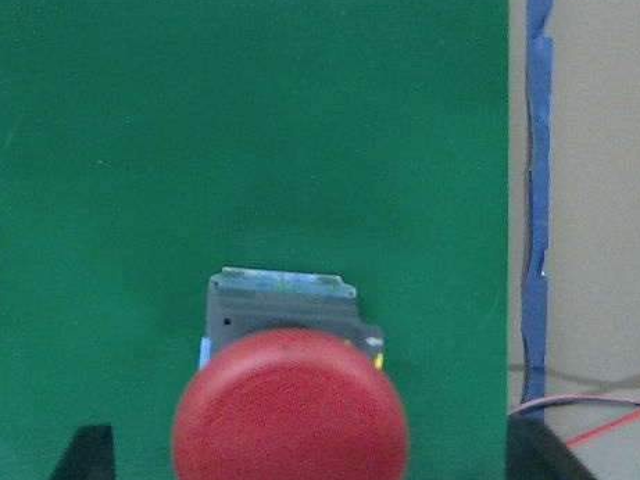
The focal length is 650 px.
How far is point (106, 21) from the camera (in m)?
0.16
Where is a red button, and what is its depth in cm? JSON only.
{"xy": [290, 439], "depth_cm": 13.4}
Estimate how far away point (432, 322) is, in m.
0.17
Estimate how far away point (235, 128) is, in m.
0.17
